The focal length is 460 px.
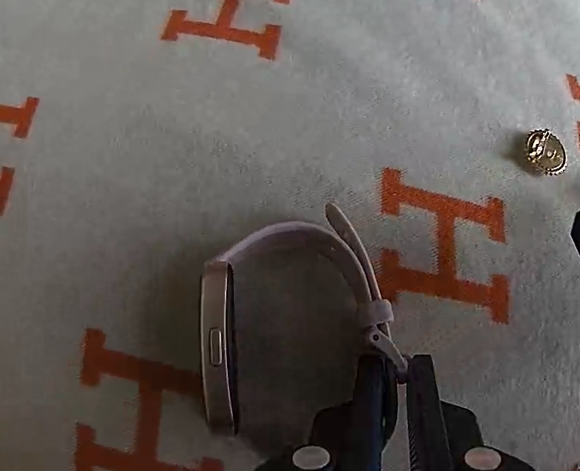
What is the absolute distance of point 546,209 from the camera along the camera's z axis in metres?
0.15

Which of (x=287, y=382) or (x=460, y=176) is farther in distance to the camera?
(x=460, y=176)

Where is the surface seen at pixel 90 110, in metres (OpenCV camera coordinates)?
(-0.072, -0.043, 0.146)

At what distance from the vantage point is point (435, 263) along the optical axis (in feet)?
0.46

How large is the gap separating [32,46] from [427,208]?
0.17m

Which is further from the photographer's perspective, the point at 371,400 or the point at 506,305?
the point at 506,305

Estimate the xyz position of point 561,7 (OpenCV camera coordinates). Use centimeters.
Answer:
(13.6, -12.4, 18.7)

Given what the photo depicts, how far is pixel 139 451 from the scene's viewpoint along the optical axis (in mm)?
116

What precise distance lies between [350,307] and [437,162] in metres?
0.06

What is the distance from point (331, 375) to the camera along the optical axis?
0.13m

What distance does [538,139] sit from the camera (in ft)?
0.50

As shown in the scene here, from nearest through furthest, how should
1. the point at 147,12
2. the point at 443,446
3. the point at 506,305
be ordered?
the point at 443,446
the point at 506,305
the point at 147,12

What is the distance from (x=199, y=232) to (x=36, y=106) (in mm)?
83

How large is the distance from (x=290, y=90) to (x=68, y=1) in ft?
0.36

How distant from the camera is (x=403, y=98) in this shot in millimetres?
157

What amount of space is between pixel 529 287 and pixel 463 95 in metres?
0.08

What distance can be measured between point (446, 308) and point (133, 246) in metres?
0.10

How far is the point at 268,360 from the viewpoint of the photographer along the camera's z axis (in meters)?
0.13

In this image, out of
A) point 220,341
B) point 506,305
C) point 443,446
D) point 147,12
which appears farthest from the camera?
point 147,12

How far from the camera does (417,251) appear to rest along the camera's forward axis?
0.14m

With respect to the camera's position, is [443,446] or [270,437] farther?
[270,437]

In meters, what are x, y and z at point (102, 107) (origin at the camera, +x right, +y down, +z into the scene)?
(-0.067, -0.044, 0.147)

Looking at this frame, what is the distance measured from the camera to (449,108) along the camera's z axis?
15.7 centimetres
